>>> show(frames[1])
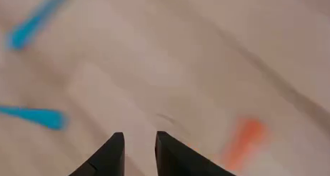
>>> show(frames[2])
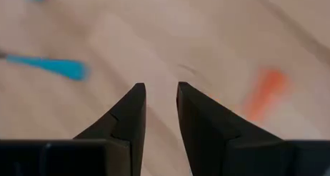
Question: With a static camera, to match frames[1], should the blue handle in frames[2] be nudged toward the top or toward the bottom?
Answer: toward the bottom

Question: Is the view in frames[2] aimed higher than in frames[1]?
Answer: no

